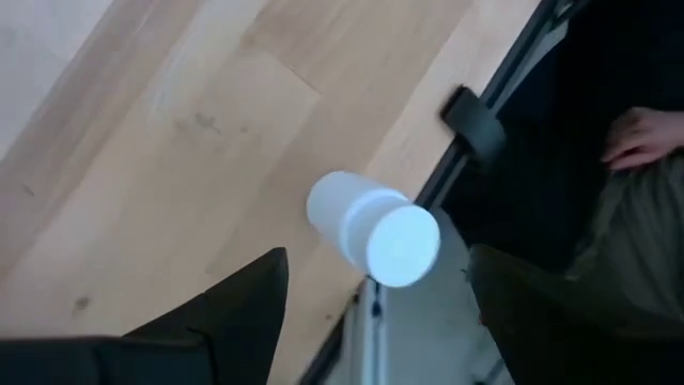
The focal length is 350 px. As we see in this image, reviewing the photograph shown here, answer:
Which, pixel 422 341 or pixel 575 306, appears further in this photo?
pixel 422 341

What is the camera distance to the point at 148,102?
16.3 cm

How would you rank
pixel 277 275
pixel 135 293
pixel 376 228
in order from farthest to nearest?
pixel 135 293 → pixel 376 228 → pixel 277 275

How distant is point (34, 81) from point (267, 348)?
6.08 inches

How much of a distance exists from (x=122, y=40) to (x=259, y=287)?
0.462 feet

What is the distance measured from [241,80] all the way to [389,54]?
3.36 inches

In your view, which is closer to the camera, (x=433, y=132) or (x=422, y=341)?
(x=433, y=132)

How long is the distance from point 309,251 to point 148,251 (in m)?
0.09

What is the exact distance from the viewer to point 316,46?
18.3cm

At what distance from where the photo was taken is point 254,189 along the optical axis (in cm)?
19.6

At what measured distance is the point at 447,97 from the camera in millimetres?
222

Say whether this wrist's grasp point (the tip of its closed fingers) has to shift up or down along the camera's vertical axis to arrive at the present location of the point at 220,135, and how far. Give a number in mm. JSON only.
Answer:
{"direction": "up", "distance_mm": 51}

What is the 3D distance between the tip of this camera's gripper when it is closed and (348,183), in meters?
0.08

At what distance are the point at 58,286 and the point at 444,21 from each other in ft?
0.84

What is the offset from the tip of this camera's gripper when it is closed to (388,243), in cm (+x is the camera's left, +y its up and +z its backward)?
(-0.8, 0.0, -3.7)

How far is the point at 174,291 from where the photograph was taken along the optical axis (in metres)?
0.20

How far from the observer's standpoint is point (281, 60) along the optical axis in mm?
179

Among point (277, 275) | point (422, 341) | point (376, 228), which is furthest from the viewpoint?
point (422, 341)

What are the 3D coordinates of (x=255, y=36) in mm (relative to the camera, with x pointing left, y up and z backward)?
(44, 80, -171)

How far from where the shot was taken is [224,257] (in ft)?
0.66

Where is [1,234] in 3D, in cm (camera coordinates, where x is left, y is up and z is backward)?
(15.9, -1.7, -15.9)

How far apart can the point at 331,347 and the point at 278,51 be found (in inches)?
7.86

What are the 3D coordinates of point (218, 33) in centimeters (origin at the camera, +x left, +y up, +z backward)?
(6.1, 7.8, -16.5)

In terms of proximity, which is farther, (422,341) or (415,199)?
(422,341)

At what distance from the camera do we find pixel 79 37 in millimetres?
147

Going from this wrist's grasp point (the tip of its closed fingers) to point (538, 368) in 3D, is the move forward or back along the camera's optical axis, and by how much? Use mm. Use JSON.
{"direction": "back", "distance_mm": 35}

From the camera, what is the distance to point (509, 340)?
0.09m
